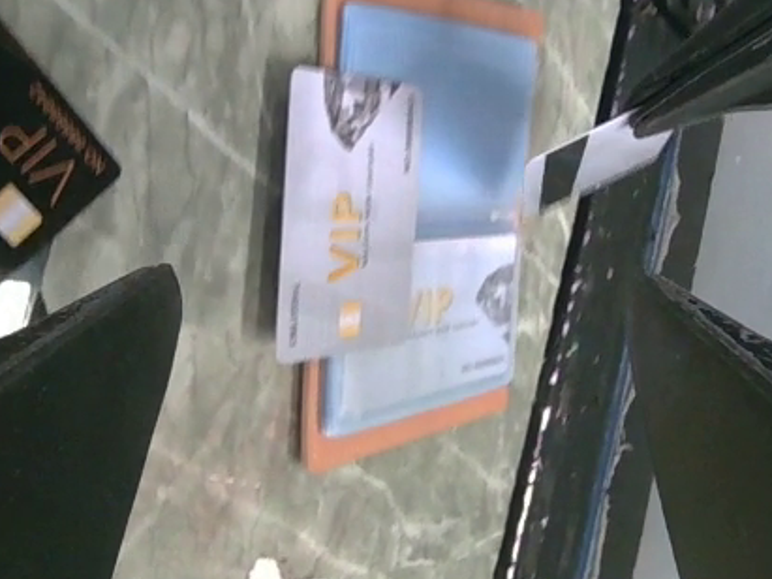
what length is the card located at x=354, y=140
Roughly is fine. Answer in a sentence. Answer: The span of the card located at x=354, y=140 along its longest direction is 8 centimeters.
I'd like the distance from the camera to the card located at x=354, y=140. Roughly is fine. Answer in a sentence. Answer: The camera sees the card located at x=354, y=140 at a depth of 25 centimeters.
